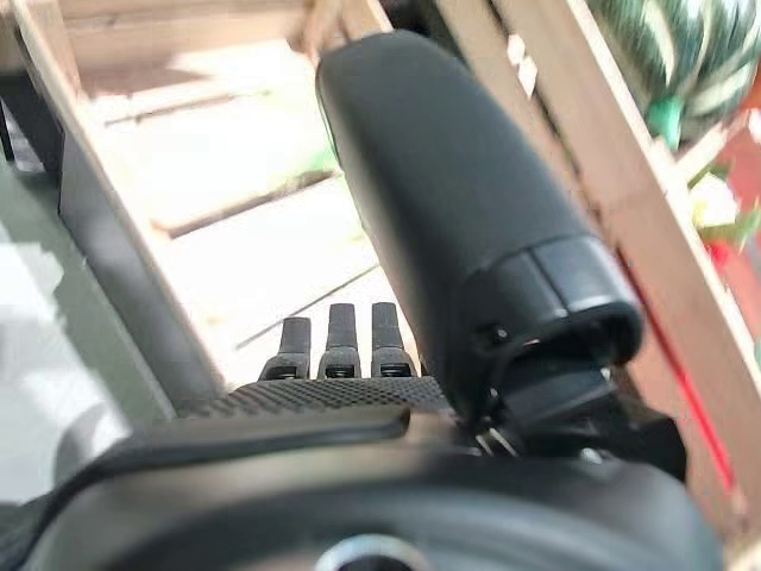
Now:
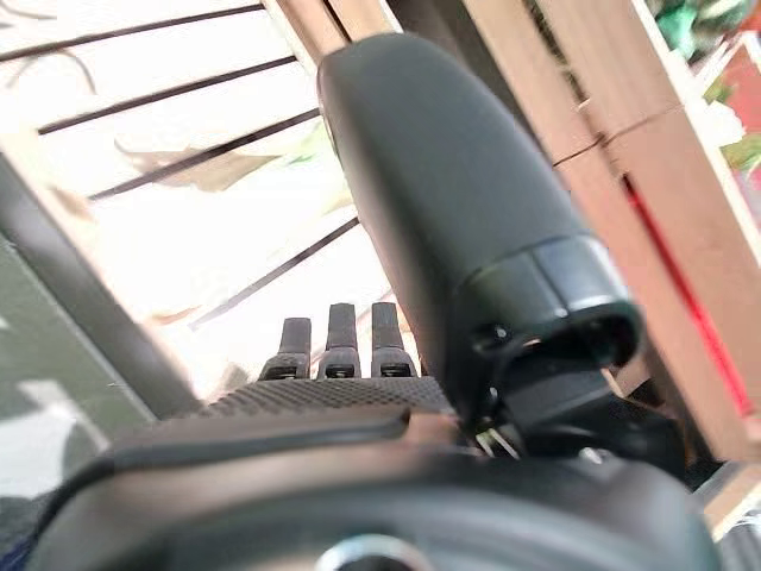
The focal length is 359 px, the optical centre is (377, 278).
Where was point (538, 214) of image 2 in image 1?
on the gripper
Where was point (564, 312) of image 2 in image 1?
on the gripper
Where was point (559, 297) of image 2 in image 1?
on the gripper
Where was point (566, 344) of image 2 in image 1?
on the gripper
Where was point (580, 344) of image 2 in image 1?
on the gripper
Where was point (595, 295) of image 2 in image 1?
on the gripper
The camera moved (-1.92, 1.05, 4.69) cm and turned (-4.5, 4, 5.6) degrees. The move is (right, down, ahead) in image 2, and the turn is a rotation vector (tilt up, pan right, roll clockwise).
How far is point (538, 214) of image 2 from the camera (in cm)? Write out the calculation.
Same point in image 1: it moves with the camera, so can't triangulate
Depth by eye ≈ 5.8 cm
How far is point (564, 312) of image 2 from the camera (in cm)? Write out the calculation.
Same point in image 1: it moves with the camera, so can't triangulate
Depth by eye ≈ 5.2 cm
